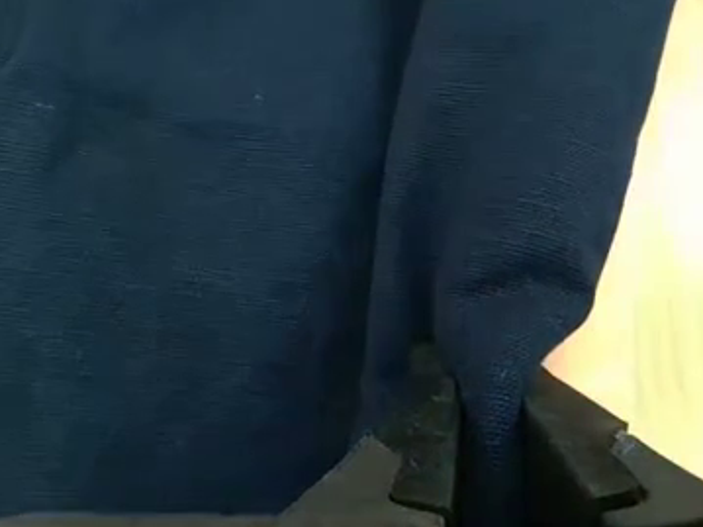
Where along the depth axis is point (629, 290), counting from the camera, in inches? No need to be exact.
5 in
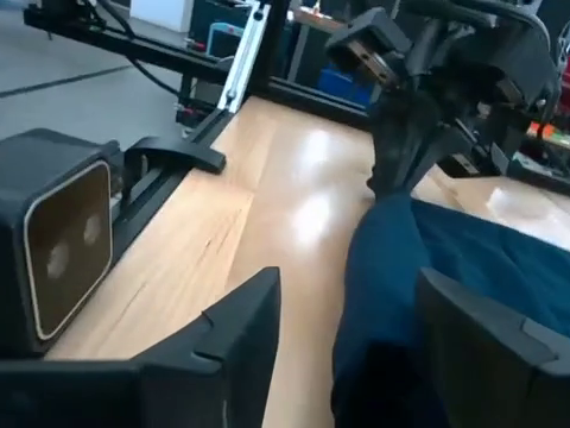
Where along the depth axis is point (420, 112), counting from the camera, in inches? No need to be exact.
11 in
